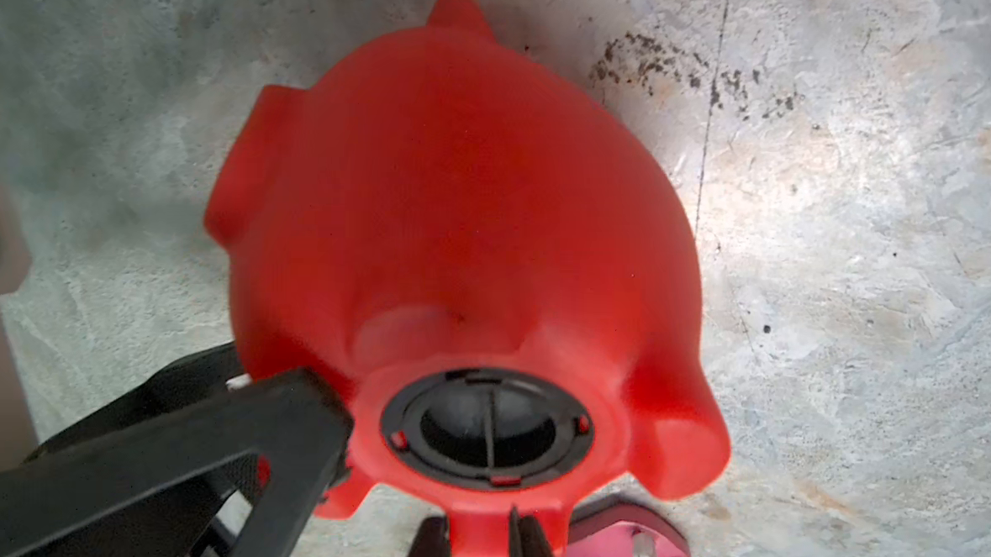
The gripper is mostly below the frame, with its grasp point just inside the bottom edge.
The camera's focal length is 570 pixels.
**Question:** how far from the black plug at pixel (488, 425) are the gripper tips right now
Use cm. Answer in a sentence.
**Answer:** The Euclidean distance from the gripper fingertips to the black plug at pixel (488, 425) is 2.8 centimeters.

